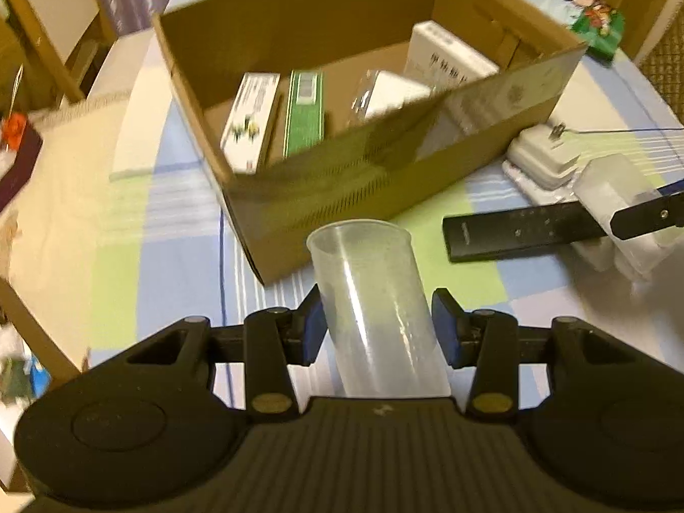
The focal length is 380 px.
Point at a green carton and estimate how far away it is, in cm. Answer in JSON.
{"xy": [305, 111], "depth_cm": 29.2}
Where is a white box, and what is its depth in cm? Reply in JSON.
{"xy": [444, 52], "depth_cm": 34.5}
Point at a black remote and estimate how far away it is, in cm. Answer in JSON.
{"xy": [522, 229], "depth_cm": 29.1}
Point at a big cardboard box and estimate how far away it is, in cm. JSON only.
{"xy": [391, 163], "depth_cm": 23.9}
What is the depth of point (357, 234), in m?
0.15
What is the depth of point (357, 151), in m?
0.20
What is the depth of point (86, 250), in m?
0.50
